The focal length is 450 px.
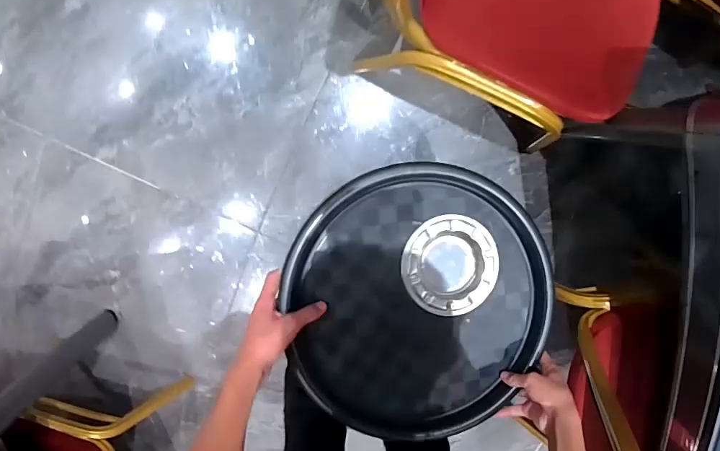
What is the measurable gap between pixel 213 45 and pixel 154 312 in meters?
0.729

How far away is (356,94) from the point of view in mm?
1030

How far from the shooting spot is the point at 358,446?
1221mm

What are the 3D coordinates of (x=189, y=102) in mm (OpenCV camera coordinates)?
(-425, -316, 1033)

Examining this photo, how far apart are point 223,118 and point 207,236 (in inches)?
12.13

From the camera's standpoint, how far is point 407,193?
562 mm

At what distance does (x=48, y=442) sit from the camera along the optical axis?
0.752 m

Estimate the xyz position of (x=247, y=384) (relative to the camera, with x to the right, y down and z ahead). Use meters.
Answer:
(-0.119, 0.166, 0.437)

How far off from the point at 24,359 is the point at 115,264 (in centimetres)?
52.0

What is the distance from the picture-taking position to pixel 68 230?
1.083 metres

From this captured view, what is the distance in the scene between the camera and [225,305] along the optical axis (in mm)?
1136

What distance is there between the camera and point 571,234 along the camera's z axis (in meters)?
1.057

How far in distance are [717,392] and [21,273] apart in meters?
1.675

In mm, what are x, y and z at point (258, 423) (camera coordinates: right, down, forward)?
(-295, 566, 1171)

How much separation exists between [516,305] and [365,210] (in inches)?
9.64

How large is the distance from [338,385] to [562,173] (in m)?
0.828

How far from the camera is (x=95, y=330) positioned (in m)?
1.036

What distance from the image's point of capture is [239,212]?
110.7 cm
